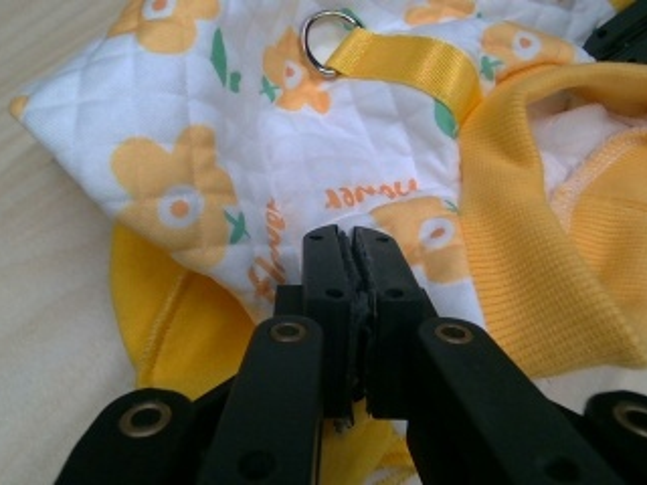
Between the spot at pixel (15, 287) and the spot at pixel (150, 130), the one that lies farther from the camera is the spot at pixel (15, 287).
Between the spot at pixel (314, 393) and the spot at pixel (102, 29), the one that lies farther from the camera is the spot at pixel (102, 29).
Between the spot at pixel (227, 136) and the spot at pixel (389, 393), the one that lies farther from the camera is the spot at pixel (227, 136).
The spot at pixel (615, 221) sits 0.111 meters from the camera.
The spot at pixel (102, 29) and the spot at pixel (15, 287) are 0.103 meters apart.
